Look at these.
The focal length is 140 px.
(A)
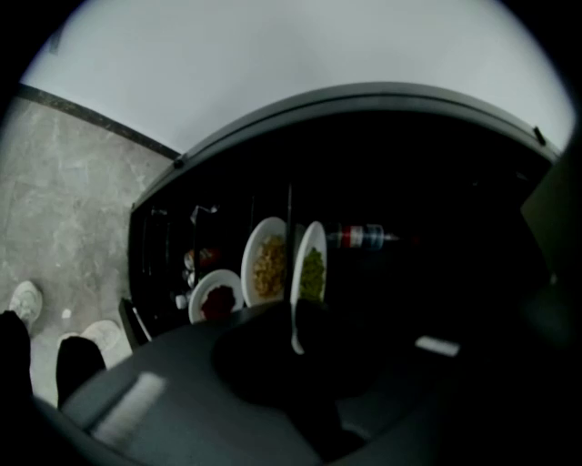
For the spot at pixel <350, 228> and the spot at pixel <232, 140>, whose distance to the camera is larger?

spot at pixel <350, 228>

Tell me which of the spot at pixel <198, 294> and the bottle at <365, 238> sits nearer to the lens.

spot at pixel <198, 294>

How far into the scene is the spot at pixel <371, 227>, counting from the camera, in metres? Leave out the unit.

0.272

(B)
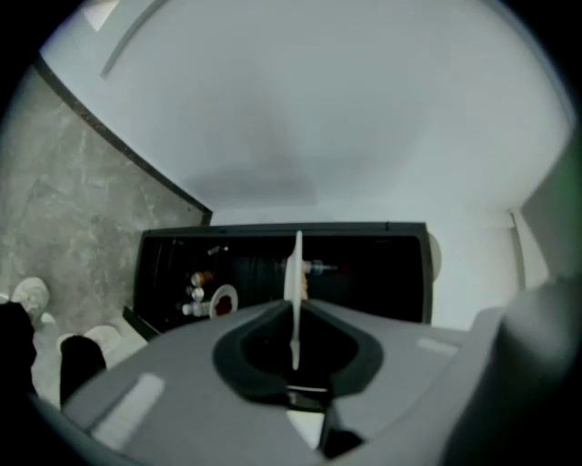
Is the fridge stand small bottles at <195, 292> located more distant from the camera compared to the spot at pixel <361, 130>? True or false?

true

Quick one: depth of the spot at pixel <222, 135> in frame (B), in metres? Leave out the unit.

0.359

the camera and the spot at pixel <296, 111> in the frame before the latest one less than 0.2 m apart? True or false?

true

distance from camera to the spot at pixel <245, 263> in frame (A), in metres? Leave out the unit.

0.147

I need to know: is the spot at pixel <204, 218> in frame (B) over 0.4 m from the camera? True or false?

true

